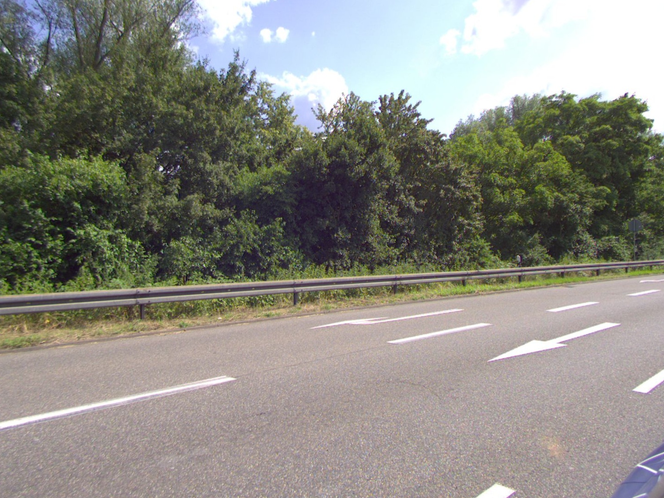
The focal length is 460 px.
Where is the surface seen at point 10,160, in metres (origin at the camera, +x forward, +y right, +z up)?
(12.95, -9.75, 2.60)

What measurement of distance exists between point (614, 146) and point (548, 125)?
19.4 feet

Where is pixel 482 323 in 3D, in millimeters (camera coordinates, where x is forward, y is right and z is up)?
(9499, 2958, -1413)

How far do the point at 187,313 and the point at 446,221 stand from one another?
50.6 feet

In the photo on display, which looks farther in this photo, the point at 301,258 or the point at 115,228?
the point at 301,258

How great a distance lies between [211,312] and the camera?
32.5ft

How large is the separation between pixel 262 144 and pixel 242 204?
6.57 metres

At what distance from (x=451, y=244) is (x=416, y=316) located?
537 inches

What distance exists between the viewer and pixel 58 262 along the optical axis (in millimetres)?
10738

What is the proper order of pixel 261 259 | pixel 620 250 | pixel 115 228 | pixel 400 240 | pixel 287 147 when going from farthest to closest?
1. pixel 620 250
2. pixel 287 147
3. pixel 400 240
4. pixel 261 259
5. pixel 115 228

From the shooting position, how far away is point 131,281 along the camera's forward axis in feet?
34.8

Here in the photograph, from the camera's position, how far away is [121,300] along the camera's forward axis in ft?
27.3

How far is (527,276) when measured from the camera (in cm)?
2131

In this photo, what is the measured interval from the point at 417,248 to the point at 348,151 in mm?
5981

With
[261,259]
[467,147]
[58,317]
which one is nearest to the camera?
[58,317]

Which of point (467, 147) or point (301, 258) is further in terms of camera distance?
point (467, 147)

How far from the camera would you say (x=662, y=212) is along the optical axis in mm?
42015

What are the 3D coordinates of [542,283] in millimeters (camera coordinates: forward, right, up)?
(19763, 8549, -1363)

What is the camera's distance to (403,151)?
72.1ft

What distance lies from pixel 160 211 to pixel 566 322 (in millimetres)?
11109

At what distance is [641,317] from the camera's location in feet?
34.5

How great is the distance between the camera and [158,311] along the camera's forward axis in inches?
385

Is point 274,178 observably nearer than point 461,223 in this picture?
Yes
